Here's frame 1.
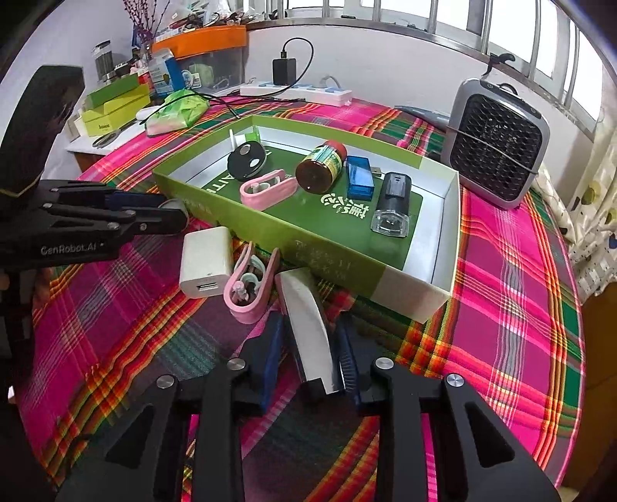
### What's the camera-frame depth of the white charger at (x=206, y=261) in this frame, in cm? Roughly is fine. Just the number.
13

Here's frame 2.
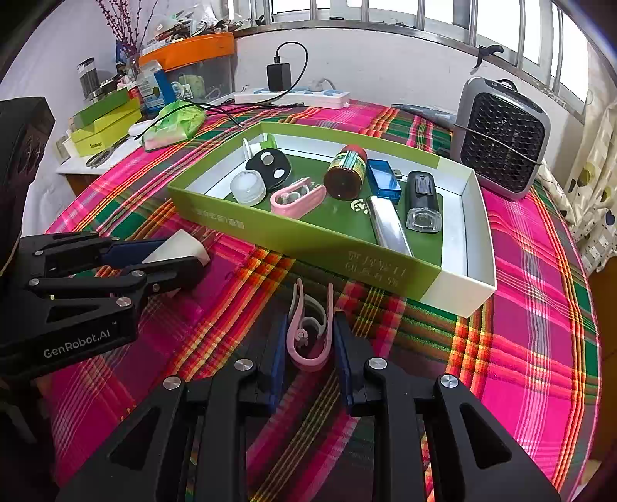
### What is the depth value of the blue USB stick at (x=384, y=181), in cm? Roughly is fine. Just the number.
19

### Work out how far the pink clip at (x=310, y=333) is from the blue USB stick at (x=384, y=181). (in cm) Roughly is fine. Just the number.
14

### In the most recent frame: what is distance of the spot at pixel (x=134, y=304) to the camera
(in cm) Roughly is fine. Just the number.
8

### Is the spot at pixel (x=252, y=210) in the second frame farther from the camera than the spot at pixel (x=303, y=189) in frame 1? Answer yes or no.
no

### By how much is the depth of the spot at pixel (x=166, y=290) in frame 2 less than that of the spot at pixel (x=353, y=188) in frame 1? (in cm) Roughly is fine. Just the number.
7

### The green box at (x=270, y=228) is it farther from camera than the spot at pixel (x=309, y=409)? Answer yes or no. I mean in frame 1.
yes

